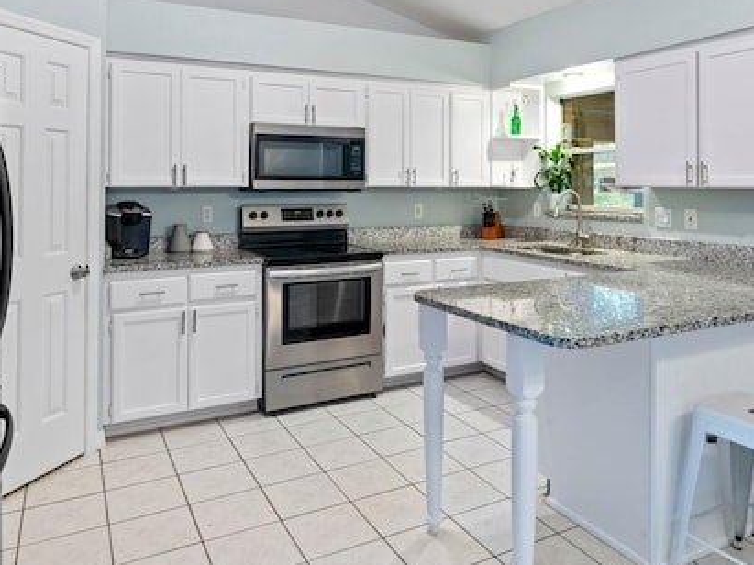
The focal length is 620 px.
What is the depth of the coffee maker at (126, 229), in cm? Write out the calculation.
Opposite edges: (128, 200), (128, 259)
Physical span ≈ 32.3 cm
Span in the image = 259 - 200 = 59 px
Depth = focal length × physical span / span in the image = 620 × 32.3 / 59 = 339.4 cm
